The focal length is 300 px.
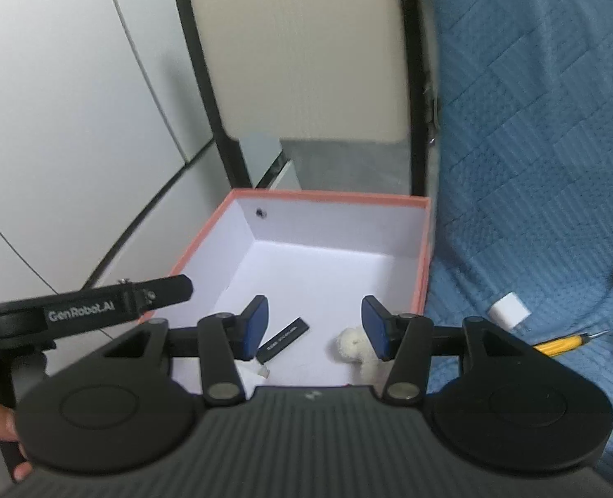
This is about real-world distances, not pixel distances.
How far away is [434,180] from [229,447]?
404 millimetres

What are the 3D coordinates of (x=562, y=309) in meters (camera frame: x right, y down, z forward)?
(0.371, 0.094, 0.320)

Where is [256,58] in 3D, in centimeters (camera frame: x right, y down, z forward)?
(-7.1, -26.1, 35.5)

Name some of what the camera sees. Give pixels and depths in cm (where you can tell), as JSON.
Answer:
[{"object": "blue quilt", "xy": [536, 189], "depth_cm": 30.8}, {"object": "orange-rimmed box", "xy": [424, 263]}]

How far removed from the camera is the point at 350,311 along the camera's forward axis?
0.424m

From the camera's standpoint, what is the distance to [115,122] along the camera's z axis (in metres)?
0.408

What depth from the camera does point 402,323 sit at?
96mm

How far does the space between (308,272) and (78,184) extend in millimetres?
405

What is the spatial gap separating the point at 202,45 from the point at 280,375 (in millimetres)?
493

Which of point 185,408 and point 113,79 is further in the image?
point 113,79

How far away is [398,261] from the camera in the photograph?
458mm

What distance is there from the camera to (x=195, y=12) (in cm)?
32.6

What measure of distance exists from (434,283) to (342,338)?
157mm

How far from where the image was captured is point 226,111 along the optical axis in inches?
17.41

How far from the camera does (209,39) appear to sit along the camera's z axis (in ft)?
1.170

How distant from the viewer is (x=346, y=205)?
0.426 metres

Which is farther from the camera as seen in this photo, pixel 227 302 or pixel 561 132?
pixel 227 302

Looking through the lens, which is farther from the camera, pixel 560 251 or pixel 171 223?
pixel 171 223
